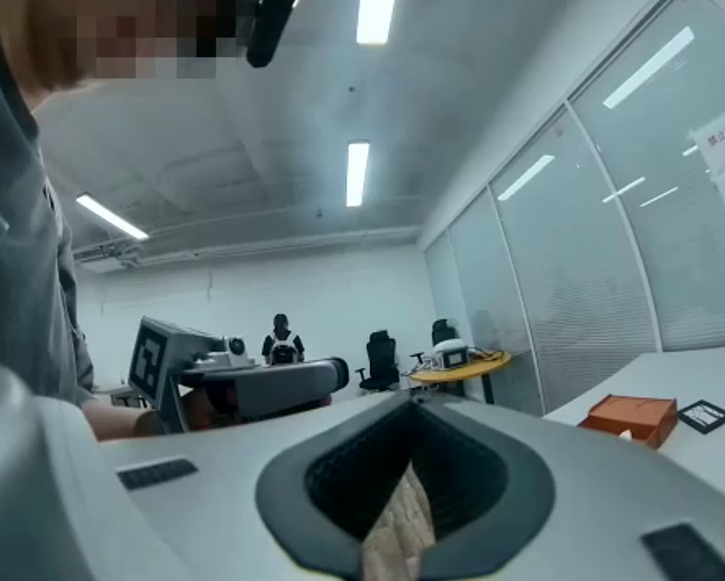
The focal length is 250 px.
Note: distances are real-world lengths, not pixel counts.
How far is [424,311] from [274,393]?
13.167ft

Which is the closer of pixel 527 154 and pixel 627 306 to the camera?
pixel 627 306

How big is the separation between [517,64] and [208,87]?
2.987m

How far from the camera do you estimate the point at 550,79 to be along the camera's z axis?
3.300ft

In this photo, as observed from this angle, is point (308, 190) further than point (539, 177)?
Yes

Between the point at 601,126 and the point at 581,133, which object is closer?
the point at 601,126

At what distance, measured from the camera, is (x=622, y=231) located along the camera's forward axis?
0.869 metres

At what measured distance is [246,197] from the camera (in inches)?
152.41

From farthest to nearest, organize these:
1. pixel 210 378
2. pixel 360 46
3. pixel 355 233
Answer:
pixel 355 233
pixel 360 46
pixel 210 378

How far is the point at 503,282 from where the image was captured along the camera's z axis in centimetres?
208.3

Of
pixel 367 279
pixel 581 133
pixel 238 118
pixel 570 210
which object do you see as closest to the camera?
pixel 581 133

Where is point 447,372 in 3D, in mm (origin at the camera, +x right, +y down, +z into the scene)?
(698, 704, 1959)

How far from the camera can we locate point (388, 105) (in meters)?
2.389

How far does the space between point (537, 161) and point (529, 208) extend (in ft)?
1.239

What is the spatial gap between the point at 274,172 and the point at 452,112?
2.603 meters

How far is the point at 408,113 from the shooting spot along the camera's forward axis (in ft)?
8.162

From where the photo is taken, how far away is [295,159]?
3.196 metres

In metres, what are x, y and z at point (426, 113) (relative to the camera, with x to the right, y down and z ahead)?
(0.699, -2.129, 2.472)

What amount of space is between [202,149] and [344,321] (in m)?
3.234

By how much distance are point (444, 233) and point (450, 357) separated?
1.842m

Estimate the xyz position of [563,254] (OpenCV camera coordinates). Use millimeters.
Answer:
(1366, -230, 1332)

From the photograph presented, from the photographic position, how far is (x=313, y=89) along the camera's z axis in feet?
7.170

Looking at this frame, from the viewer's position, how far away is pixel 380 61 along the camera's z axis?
6.111ft
